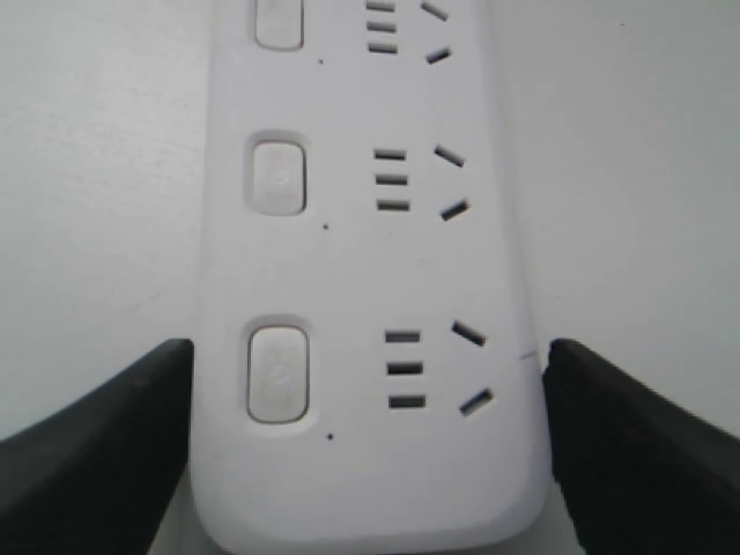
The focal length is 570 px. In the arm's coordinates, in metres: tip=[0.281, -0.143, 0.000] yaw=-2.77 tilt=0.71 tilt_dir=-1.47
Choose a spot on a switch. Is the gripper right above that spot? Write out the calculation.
Switch: at (279, 349)
Going straight down, the gripper lands at: (375, 403)
Gap right in the picture ~ -0.021 m
Gap up in the picture ~ 0.008 m
Picture right, in the arm's axes = (cos(yaw), sin(yaw)) = (cos(-2.77), sin(-2.77)) = (-0.932, -0.363)
Picture up, in the arm's axes = (-sin(yaw), cos(yaw)) = (0.363, -0.932)
Move = gap right * picture right + gap up * picture up = -0.021 * (-0.932, -0.363) + 0.008 * (0.363, -0.932) = (0.022, 0.000) m
Goal = tip + move = (0.281, -0.143) + (0.022, 0.000) = (0.303, -0.143) m
Length of the move = sqrt(0.022**2 + 0.000**2) = 0.022 m
Lined up (within 0.02 m)? 0.022 >= 0.02, so no
